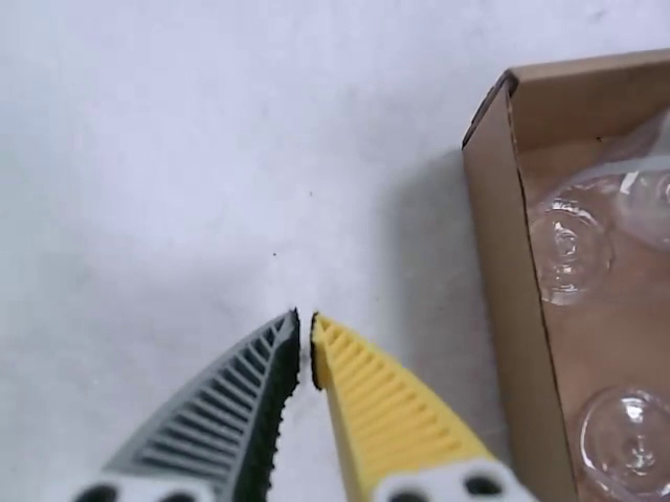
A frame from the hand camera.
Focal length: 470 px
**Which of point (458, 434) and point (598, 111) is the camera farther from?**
point (598, 111)

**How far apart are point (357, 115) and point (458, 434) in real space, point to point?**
4.9 inches

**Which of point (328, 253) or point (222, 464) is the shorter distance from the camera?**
point (222, 464)

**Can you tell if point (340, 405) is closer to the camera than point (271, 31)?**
yes

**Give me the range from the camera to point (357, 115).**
7.0 inches

